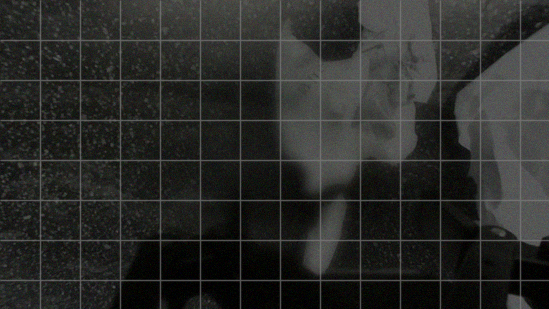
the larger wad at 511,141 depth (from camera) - 18 centimetres
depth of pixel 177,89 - 20 centimetres
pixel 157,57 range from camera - 19 centimetres
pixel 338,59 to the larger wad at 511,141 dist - 11 centimetres
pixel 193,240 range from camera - 12 centimetres
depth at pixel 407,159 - 20 centimetres
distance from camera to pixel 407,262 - 23 centimetres
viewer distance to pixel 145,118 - 21 centimetres
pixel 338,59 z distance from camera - 19 centimetres
